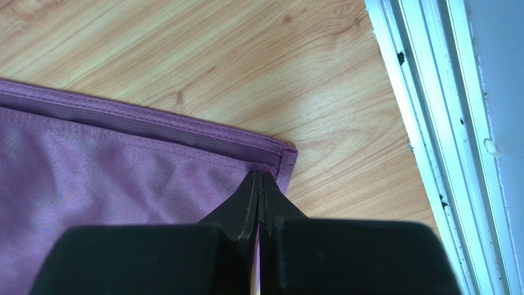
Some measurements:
Distance, please: fingertips to the metal rail at column 430, row 123. Answer: approx 0.118 m
Distance between end-effector fingertips and the napkin at column 111, row 178? Answer: 0.089 m from the fingertips.
